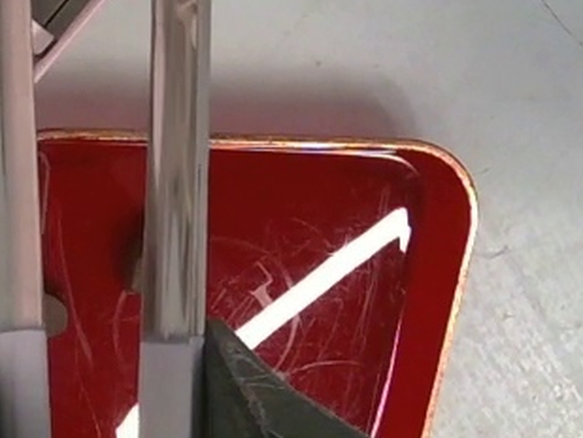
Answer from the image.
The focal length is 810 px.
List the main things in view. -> Gripper fingers, a shiny red tray, a pale grey surface
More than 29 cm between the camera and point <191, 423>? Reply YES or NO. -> NO
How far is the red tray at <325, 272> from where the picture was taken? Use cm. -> Estimated at 29.5 cm.
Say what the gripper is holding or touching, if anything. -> Nothing clearly held; it's over the red tray
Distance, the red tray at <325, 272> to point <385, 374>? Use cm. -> They're about 5.1 cm apart.
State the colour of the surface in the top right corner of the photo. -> Light grey
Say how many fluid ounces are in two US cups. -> 16 fluid ounces
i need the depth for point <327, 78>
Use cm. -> 27.3 cm.
